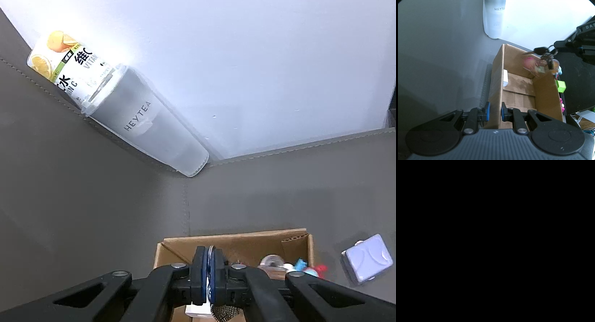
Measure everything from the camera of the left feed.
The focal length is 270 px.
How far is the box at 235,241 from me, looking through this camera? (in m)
0.229 m
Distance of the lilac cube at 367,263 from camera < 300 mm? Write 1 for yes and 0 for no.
1
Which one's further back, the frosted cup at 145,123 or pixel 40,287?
The frosted cup at 145,123
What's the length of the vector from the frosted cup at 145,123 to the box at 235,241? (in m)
0.176 m
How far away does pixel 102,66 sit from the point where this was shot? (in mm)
278 mm
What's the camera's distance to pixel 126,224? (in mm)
299 mm
